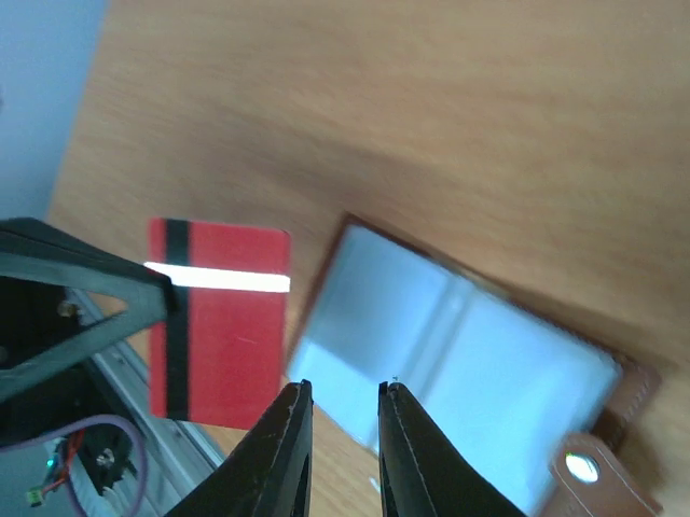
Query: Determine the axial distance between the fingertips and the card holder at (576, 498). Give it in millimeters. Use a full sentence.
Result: In the pointing direction, the distance still to close between the jaws and the card holder at (576, 498) is 22 millimeters.
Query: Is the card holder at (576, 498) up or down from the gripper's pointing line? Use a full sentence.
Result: In the gripper's own frame, pointing straight at the card holder at (576, 498) requires the gripper to move down.
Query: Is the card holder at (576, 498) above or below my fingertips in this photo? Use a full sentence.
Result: In the photo, the card holder at (576, 498) is below the fingertips.
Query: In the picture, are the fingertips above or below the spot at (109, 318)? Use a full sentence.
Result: The fingertips appear below the spot at (109, 318) in the picture.
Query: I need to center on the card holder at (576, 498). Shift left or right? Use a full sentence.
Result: Aligning the TCP with the card holder at (576, 498) requires a shift to the right.
